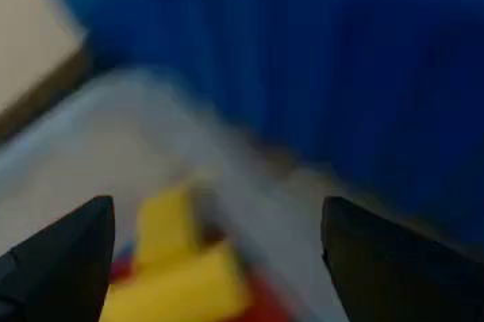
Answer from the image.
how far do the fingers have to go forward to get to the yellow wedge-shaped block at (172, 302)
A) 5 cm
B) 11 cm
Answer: A)
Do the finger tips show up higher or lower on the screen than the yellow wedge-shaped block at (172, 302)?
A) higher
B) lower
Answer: A)
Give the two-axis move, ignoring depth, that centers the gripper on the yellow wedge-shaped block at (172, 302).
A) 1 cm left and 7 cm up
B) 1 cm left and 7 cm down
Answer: B)
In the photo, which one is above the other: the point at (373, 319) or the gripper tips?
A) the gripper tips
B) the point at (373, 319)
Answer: A)
